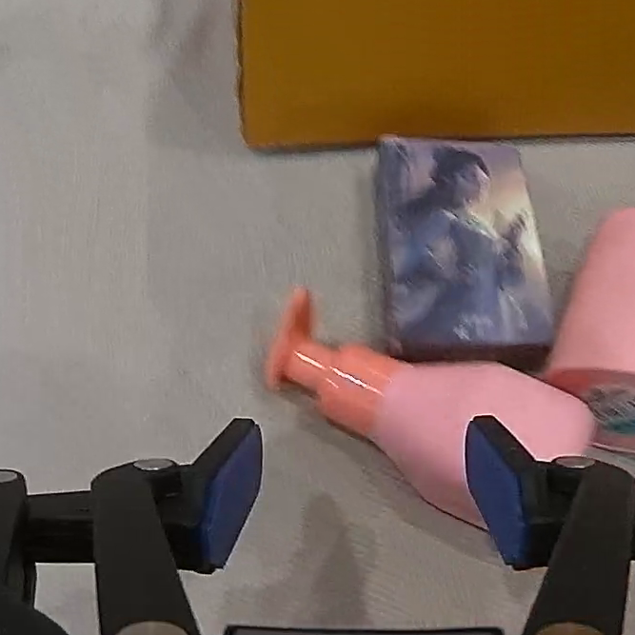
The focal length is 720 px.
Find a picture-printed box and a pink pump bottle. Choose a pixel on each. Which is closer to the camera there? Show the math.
Picture-printed box: pixel (459, 247), depth ≈ 23.9 cm
Pink pump bottle: pixel (435, 400), depth ≈ 19.7 cm
Comparison: 19.7 < 23.9
Closer: pink pump bottle
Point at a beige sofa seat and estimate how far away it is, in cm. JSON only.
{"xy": [54, 237], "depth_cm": 25.0}
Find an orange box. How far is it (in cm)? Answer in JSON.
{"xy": [530, 38], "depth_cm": 25.1}
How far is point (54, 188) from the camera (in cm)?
26.2
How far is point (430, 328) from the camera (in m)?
0.22
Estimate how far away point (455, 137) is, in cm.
28.7
